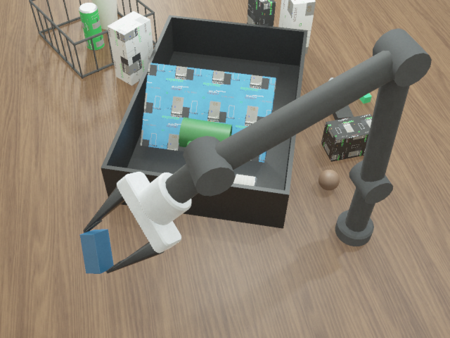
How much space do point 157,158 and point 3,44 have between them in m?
0.698

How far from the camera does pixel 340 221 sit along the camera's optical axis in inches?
43.50

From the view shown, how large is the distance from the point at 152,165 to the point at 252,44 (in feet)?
1.645

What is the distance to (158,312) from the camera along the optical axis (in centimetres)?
99.7

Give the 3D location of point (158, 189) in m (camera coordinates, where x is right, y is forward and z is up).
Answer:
(-0.098, 0.758, -0.031)

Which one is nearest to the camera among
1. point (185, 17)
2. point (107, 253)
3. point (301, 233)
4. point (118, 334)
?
point (107, 253)

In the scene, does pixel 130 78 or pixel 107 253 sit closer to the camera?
pixel 107 253

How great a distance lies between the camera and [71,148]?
128.4 cm

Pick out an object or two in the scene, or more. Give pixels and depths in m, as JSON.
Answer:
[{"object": "block", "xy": [96, 251], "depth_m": 0.850}, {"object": "box", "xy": [131, 46], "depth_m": 1.367}]

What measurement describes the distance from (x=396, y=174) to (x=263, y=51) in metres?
0.537

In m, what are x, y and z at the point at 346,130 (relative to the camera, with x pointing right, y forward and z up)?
(0.292, 1.232, 0.092)

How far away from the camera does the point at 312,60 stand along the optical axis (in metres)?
1.541

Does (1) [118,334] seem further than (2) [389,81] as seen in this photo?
Yes

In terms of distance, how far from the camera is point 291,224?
1141 mm

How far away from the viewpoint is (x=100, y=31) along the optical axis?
1526 mm

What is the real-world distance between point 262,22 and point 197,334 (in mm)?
899

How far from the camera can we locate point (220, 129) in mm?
1154

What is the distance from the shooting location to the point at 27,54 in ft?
5.053
